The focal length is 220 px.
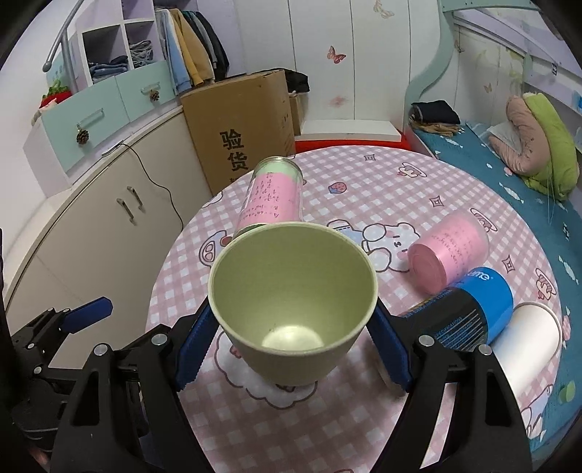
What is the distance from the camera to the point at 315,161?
389 millimetres

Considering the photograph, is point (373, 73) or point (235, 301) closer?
point (235, 301)

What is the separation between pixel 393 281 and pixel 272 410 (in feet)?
0.536

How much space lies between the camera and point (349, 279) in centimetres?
11.7

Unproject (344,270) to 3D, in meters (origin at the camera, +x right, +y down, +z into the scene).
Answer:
(0.029, 0.018, 0.119)

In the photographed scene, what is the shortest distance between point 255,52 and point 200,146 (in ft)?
2.767

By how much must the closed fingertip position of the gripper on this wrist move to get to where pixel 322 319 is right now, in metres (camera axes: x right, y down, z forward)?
(0.020, 0.018, 0.012)

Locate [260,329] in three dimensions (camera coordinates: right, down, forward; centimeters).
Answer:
(-2.0, 6.3, 14.2)

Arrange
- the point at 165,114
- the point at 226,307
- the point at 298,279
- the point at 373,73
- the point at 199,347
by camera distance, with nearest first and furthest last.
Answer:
the point at 199,347, the point at 226,307, the point at 298,279, the point at 165,114, the point at 373,73

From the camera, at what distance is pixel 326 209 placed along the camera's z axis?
0.964ft

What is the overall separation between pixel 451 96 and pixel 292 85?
1.172 metres

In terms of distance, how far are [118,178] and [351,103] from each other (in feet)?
4.818

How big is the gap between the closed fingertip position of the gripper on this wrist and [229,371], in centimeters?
10.3

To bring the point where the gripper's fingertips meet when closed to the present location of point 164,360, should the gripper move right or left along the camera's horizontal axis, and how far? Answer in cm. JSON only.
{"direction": "left", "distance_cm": 4.7}

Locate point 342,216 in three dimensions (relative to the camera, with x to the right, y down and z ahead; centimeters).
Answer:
(6.7, -2.6, 28.1)

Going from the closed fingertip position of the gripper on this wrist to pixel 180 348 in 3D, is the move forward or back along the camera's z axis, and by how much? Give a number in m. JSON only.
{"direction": "back", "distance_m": 0.061}

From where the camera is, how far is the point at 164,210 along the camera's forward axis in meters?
0.858

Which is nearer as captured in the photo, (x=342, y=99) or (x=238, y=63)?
(x=238, y=63)

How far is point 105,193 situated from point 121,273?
0.281 meters

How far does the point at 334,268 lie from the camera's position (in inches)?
4.93

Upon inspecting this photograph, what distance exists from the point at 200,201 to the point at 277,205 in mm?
1050

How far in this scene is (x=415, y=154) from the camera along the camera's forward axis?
0.379 meters

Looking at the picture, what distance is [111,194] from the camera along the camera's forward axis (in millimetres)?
565

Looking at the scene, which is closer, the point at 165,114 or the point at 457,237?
the point at 457,237

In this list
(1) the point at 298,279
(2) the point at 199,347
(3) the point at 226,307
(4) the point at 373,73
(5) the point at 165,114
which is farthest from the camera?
(4) the point at 373,73

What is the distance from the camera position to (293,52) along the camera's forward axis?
3.686 ft

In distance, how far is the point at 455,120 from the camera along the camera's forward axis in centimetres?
99.9
